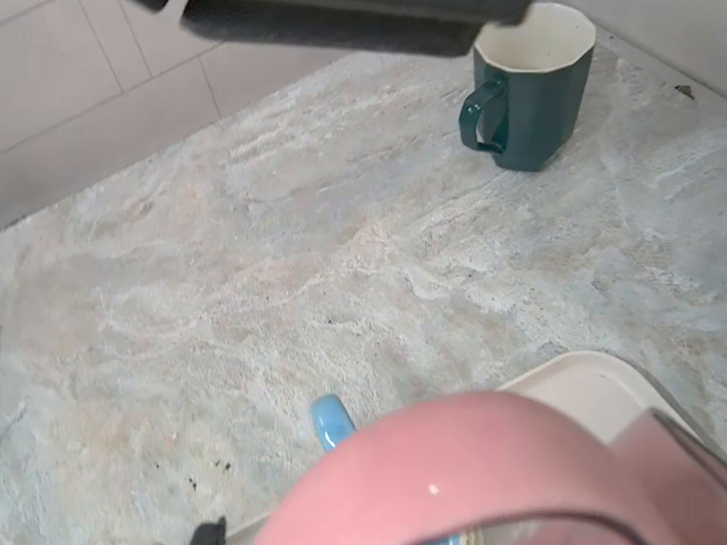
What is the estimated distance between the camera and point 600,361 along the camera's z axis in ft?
1.42

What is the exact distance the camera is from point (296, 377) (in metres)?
0.46

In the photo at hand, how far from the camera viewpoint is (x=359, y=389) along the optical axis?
1.459 ft

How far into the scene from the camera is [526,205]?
52.4cm

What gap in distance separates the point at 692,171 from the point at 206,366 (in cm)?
41.9

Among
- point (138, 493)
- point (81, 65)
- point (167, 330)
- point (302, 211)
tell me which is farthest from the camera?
point (81, 65)

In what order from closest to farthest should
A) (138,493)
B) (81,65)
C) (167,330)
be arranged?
(138,493) → (167,330) → (81,65)

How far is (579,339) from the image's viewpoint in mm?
453

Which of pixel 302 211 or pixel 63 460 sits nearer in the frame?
pixel 63 460

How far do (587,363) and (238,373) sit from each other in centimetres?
24.9

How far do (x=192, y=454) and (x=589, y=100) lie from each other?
460mm

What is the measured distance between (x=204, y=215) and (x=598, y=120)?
374 millimetres

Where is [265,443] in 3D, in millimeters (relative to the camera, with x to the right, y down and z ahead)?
(-74, 116, 427)

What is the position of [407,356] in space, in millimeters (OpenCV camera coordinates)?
(27, 59, 457)

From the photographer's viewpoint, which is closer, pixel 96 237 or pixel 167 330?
pixel 167 330

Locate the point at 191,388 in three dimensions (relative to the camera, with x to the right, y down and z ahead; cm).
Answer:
(-14.0, 8.7, 45.7)

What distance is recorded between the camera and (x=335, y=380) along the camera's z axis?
1.479 feet

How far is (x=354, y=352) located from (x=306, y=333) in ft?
0.14

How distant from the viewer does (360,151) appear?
585mm

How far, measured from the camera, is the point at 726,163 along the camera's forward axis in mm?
528

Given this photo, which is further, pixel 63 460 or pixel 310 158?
pixel 310 158

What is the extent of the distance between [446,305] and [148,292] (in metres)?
0.26

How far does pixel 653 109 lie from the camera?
57.1cm
